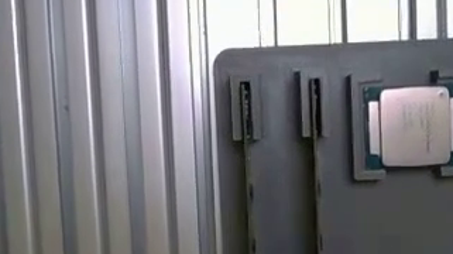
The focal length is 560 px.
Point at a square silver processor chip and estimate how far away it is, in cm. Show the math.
Position in the image: (417, 119)
Edges: (416, 88), (416, 165)
Apparent size = 165 - 88 = 77 px
Physical size ≈ 4.1 cm
Distance from the camera = focal length · physical size / apparent size = 560 · 4.1 / 77 = 29.8 cm
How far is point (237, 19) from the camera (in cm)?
31.3
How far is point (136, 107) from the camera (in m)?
0.317
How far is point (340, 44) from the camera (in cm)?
30.7
